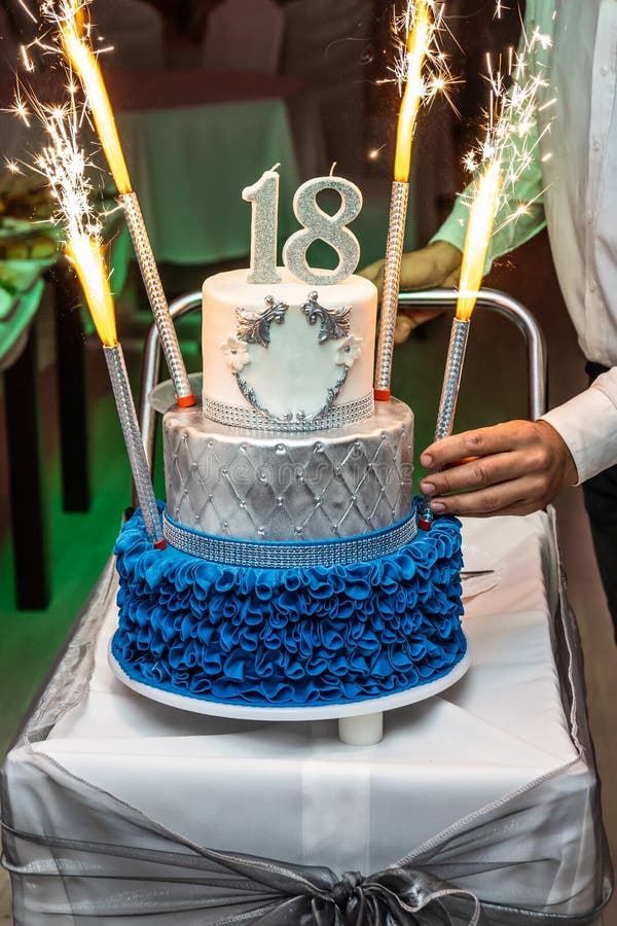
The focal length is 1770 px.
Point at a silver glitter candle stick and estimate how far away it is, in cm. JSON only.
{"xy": [391, 289], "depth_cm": 156.5}
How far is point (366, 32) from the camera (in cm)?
198.2
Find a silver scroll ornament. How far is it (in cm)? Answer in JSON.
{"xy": [262, 337], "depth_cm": 143.6}
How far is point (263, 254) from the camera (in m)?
1.48
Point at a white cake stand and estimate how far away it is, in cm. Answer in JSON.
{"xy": [349, 715], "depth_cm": 142.3}
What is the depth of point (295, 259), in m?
1.49
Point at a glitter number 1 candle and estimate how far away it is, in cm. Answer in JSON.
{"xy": [263, 227], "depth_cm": 147.4}
